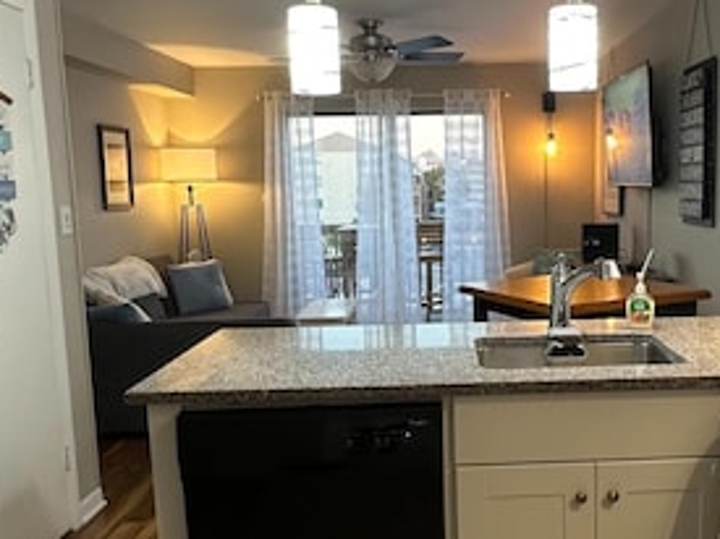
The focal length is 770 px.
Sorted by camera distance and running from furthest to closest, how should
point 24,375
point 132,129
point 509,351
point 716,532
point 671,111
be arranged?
point 132,129, point 671,111, point 24,375, point 509,351, point 716,532

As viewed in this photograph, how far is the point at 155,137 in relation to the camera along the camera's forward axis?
21.4 feet

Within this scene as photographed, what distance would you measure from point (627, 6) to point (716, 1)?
3.03 ft

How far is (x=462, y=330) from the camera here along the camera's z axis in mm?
2333

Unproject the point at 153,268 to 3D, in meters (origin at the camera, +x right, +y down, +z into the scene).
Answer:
(-1.42, 0.00, 5.86)

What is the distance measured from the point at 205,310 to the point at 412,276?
168 cm

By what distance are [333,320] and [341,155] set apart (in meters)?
1.85

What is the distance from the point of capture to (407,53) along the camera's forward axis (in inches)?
192

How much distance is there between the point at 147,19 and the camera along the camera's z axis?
191 inches

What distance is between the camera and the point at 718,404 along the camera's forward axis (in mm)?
1714

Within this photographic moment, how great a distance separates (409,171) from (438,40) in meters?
1.92

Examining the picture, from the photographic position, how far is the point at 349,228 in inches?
266

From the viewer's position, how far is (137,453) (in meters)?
4.21

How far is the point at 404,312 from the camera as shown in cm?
653

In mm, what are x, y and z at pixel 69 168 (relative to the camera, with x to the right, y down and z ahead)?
(-1131, -402, 3357)

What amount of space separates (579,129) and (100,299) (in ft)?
13.0

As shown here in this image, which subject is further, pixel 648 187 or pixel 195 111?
pixel 195 111

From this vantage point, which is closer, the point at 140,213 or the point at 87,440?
the point at 87,440

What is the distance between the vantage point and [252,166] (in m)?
6.76

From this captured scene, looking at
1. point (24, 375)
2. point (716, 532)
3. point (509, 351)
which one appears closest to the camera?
point (716, 532)

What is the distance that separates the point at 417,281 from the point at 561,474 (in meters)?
4.75

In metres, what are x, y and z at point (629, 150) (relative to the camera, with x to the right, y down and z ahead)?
(1.73, -0.76, 4.73)

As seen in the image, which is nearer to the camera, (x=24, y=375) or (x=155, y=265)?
(x=24, y=375)
